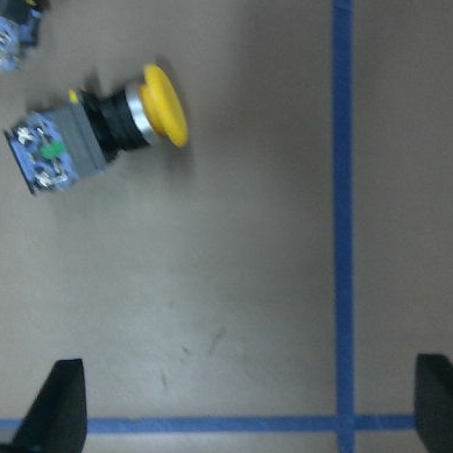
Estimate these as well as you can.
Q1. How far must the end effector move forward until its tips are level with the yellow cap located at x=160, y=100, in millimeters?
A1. 92 millimeters

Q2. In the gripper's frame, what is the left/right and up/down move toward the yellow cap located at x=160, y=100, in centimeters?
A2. Left 3.3 centimeters, up 8.1 centimeters

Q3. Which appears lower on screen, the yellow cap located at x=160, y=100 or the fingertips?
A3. The fingertips

